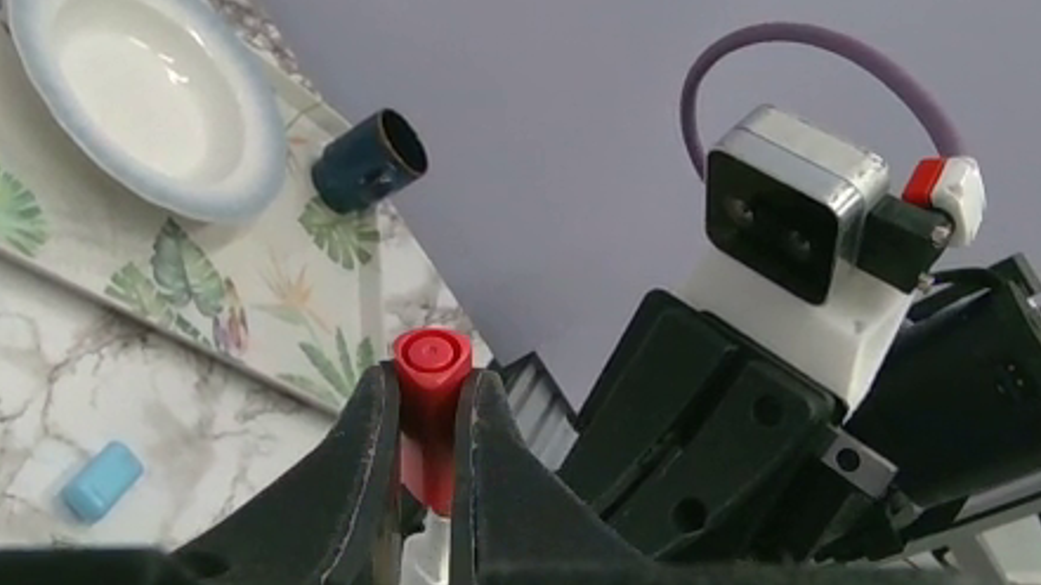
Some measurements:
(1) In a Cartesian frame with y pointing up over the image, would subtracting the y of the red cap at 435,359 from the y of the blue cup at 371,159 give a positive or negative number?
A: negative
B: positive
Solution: B
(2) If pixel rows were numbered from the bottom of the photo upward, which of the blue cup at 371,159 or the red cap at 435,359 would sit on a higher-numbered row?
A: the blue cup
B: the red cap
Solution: A
